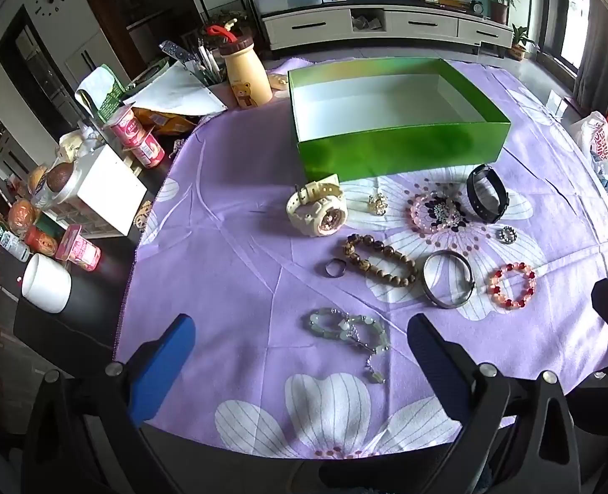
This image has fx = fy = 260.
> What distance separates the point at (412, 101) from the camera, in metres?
around 0.362 m
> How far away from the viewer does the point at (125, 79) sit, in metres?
around 1.658 m
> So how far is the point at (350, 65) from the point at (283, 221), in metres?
around 0.285 m
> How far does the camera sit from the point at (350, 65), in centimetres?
around 33.6 cm
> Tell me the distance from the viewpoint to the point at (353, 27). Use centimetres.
around 129.9 cm
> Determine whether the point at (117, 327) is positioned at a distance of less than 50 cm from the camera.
yes
